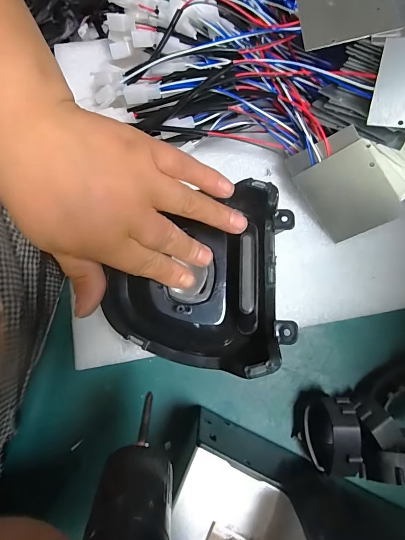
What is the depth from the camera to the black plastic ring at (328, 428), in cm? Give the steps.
Opposite edges: (328, 395), (329, 476)
Actual size across the line of sight: about 5.7 cm
Size in pixels = sqrt((329 - 328)^2 + (476 - 395)^2) = 81 px
Focal length: about 340 px
Distance = focal length * actual size / size in pixels = 340 * 5.7 / 81 = 23.9 cm
